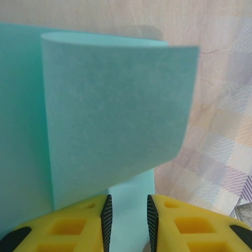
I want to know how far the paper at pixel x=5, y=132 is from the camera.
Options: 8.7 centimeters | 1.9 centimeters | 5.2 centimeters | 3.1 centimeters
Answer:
5.2 centimeters
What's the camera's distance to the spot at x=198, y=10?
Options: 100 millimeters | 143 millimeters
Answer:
100 millimeters
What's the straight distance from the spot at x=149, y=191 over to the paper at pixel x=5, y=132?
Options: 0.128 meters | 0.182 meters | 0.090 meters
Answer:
0.090 meters
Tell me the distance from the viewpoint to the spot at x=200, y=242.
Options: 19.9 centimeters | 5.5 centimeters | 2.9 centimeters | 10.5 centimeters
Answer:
5.5 centimeters
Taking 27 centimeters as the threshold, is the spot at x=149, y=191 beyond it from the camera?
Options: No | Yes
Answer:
No
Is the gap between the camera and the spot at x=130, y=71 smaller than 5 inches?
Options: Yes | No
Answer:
Yes
